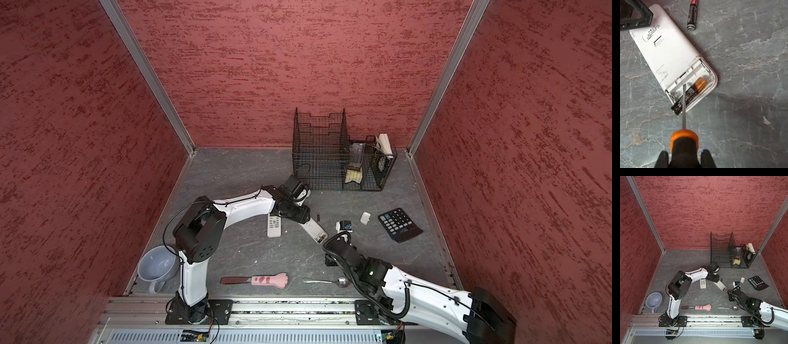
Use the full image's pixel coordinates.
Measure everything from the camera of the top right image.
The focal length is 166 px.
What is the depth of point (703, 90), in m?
0.16
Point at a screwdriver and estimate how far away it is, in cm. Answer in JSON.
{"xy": [683, 136], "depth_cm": 9.3}
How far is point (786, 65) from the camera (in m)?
0.15
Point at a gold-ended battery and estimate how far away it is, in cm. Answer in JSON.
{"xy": [695, 88], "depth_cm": 16.6}
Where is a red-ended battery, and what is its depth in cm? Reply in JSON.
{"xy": [692, 14], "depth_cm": 20.3}
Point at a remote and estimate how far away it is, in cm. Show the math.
Position in the image: (668, 50)
Edges: (653, 72), (690, 42)
Apparent span = √((690 − 653)² + (72 − 42)²) = 48 px
Actual span ≈ 5.3 cm
Distance = focal length × actual span ÷ apparent span = 166 × 5.3 ÷ 48 = 18.3 cm
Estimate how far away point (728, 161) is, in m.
0.15
